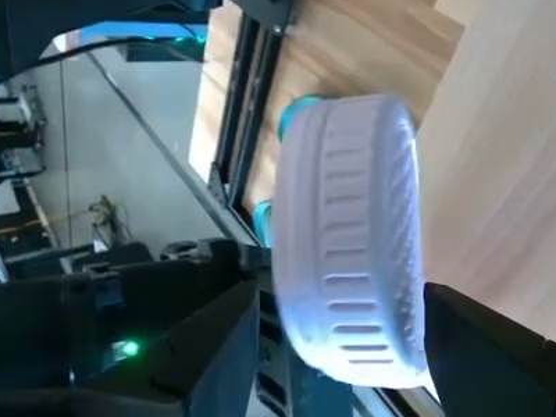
Q: From the camera, how far is point (300, 310)? Measure in centimeters. Answer in a sentence.
A: From the viewpoint of this photo, point (300, 310) is 10.3 cm away.
Q: how far away is point (510, 71) from point (300, 310)
Measure in centimeters. Answer in a sentence.
A: From point (300, 310) to point (510, 71) it is 20.5 cm.
Q: Distance of point (274, 85) from the lens? Measure in centimeters. Answer in a sentence.
A: The camera sees point (274, 85) at a depth of 63.9 cm.
Q: What distance is point (549, 275) from the camera at? Measure in centimeters. Answer in a sentence.
A: The distance between the lens and point (549, 275) is 24.2 cm.
